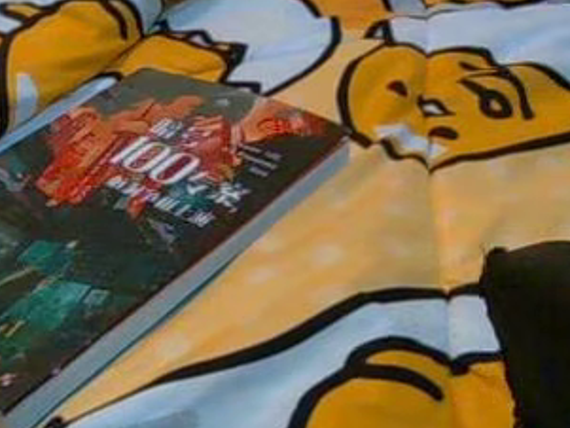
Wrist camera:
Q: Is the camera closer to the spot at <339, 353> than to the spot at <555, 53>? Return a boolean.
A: True
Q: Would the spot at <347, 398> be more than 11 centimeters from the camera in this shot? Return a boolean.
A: True
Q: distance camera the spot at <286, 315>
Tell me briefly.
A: Close to 28.5 centimeters.
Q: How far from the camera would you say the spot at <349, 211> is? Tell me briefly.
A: Roughly 33.5 centimeters from the viewpoint.
